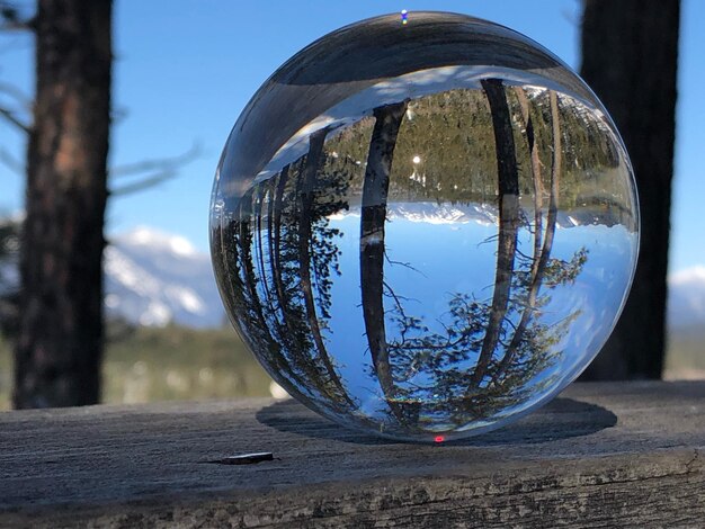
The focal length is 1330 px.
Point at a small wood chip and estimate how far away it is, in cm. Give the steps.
Position in the image: (244, 458)
Opposite edges: (203, 462), (273, 456)
Apparent size = sqrt((273 - 203)^2 + (462 - 456)^2) = 70 px
True size ≈ 1.3 cm
Distance = focal length * true size / apparent size = 1330 * 1.3 / 70 = 24.7 cm
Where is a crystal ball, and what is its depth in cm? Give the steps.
Position in the image: (422, 224)
Opposite edges: (297, 396), (551, 55)
Apparent size = sqrt((551 - 297)^2 + (396 - 55)^2) = 425 px
True size ≈ 7.9 cm
Distance = focal length * true size / apparent size = 1330 * 7.9 / 425 = 24.7 cm
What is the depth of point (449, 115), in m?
0.24
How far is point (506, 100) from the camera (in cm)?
24.4
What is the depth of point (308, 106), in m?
0.25
